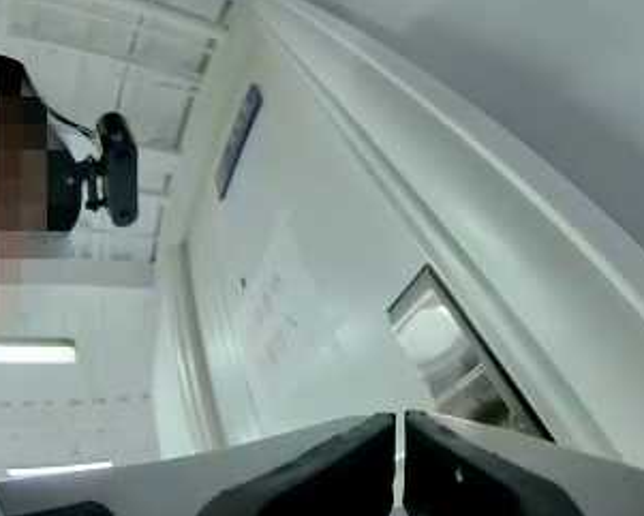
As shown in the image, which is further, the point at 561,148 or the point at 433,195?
the point at 433,195

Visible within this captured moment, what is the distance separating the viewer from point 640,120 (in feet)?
0.40

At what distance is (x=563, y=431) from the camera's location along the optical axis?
5.72 inches

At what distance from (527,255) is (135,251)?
177.8 cm

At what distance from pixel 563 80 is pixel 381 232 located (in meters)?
0.22

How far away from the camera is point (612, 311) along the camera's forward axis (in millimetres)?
118

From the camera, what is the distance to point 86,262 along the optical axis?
1516mm

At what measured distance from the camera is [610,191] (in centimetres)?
14.0

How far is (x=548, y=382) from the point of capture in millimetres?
155

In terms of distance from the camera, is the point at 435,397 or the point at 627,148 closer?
the point at 627,148

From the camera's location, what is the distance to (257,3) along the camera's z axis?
0.68 m

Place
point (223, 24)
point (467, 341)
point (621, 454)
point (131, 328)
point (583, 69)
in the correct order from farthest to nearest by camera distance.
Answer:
1. point (131, 328)
2. point (223, 24)
3. point (467, 341)
4. point (583, 69)
5. point (621, 454)

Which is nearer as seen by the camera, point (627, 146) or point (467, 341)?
point (627, 146)

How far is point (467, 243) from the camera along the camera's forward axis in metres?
0.21

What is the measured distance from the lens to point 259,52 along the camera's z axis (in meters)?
0.72

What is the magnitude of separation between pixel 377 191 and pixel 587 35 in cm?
23.9

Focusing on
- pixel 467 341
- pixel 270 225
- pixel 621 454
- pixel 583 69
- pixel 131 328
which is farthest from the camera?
pixel 131 328

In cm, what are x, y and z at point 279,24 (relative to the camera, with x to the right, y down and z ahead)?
(-9.6, -43.4, 53.7)

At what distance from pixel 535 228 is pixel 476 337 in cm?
10.6

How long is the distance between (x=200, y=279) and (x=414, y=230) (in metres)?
0.83

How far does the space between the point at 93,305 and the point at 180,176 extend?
98.0 centimetres

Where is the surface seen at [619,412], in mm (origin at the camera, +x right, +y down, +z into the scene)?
(151, 83, 115)

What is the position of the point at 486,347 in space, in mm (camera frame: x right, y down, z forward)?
(121, 69, 216)
